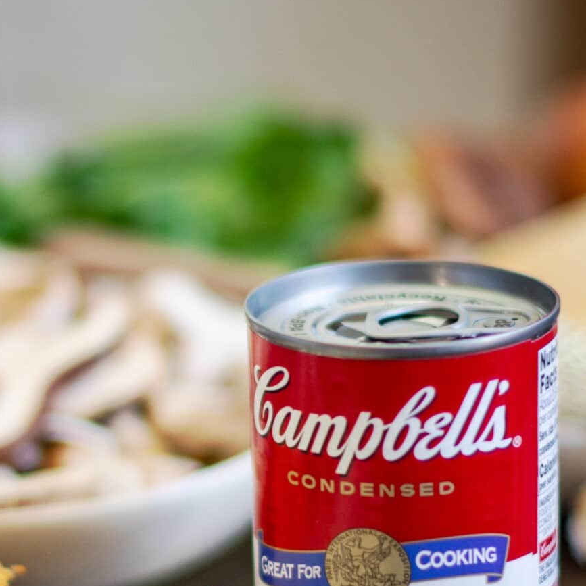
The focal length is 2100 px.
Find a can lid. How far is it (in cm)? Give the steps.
Pixel: (400, 309)
Endpoints: (247, 309), (555, 307)
Size in pixels = √((555 - 247)² + (309 - 307)²) = 308 px
Actual size ≈ 6.8 cm
Distance from the camera = focal length × actual size / size in pixels = 2100 × 6.8 / 308 = 46.4 cm
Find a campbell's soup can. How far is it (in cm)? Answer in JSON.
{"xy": [404, 523], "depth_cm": 44.0}
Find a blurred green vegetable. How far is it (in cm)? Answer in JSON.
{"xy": [163, 189], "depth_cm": 89.4}
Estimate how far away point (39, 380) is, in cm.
61.0
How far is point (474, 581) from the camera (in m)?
0.446
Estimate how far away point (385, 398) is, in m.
0.436
